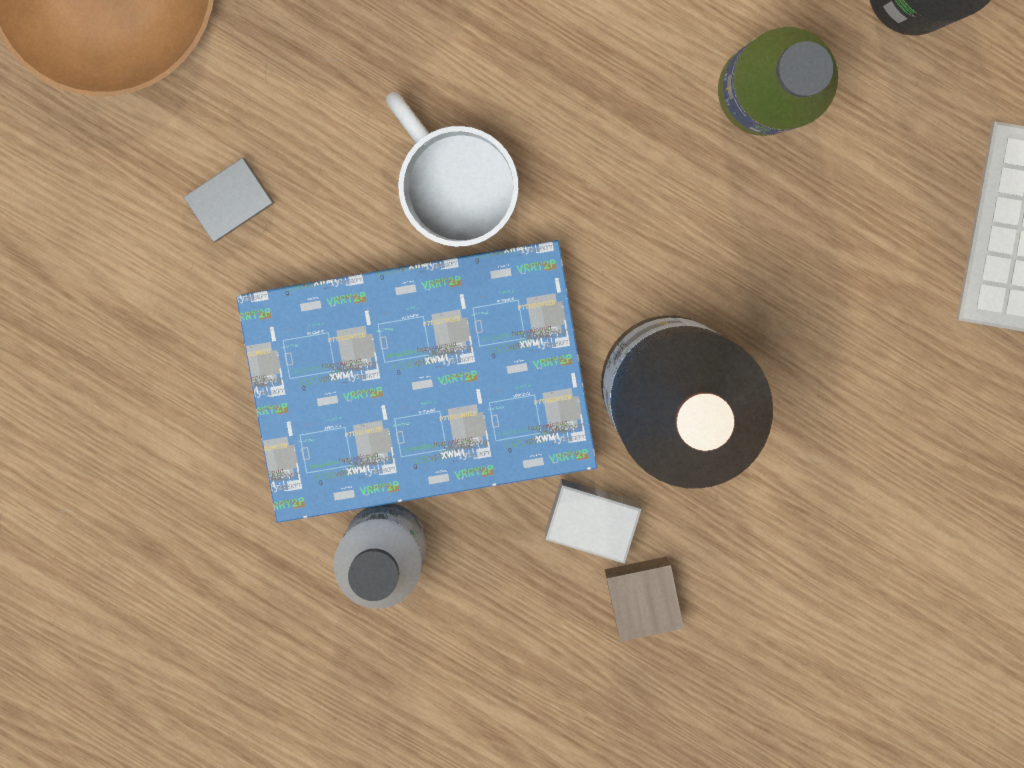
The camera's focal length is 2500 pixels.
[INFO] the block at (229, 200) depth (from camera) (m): 1.60
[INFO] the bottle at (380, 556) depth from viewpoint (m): 1.49
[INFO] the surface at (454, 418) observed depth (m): 1.57
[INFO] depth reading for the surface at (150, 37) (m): 1.61
